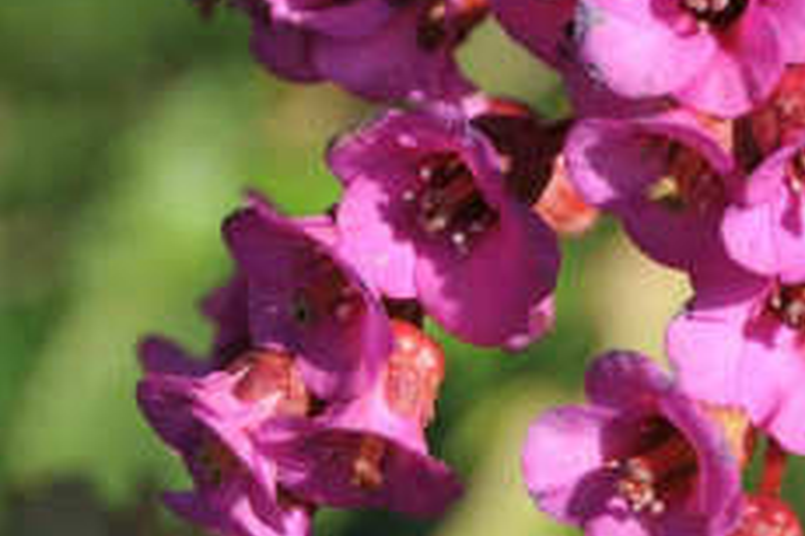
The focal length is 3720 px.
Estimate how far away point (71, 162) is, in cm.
81.5
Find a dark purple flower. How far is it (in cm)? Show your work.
Position in the image: (446, 218)
Opposite edges: (365, 124), (533, 331)
Size in the image = √((533 − 365)² + (331 − 124)²) = 267 px
True size ≈ 2.0 cm
Depth = focal length × true size / size in the image = 3720 × 2.0 / 267 = 27.9 cm
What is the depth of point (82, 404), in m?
0.503
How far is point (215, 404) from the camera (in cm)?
28.5
